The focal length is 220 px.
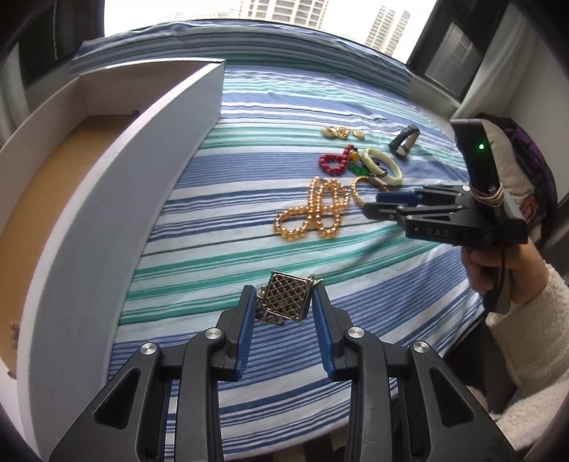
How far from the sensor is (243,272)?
19.1 centimetres

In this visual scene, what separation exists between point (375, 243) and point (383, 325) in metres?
0.09

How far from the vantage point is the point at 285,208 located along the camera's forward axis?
0.23 m

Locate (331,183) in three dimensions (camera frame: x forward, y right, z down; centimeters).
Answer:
(26.2, 6.1, -6.5)

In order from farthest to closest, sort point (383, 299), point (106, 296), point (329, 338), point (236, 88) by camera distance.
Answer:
point (236, 88), point (383, 299), point (106, 296), point (329, 338)

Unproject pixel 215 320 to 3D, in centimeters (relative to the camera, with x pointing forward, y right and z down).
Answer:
(16.3, -5.4, 6.9)

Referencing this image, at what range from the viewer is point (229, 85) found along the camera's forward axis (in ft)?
1.24

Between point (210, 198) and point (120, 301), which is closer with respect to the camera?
point (120, 301)

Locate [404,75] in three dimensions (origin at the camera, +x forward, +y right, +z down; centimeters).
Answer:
(59.3, 48.4, -63.4)

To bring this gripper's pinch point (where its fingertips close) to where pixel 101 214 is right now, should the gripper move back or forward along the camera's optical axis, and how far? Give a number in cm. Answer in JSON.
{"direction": "back", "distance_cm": 2.6}

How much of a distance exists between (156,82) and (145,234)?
24.1 centimetres

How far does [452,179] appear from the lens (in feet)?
1.28

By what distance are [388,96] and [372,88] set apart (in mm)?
66

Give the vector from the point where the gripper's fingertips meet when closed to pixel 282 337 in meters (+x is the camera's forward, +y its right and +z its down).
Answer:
(0.038, 0.001, 0.050)

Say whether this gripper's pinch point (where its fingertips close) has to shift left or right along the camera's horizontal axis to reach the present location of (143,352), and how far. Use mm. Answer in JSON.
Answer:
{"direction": "left", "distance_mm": 52}

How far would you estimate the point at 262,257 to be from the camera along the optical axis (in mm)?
202

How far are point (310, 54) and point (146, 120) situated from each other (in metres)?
0.62

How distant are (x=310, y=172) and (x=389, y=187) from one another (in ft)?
0.42

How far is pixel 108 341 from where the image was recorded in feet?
0.40

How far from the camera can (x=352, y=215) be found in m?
0.25

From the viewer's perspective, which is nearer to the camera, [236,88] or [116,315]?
[116,315]

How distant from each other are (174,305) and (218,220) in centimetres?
9.2

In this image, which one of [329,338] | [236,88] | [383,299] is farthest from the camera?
[236,88]

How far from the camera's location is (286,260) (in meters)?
0.20

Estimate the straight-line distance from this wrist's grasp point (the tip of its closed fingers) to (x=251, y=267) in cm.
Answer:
6.9

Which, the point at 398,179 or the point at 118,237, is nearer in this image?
the point at 118,237

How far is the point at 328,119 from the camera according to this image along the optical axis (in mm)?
368
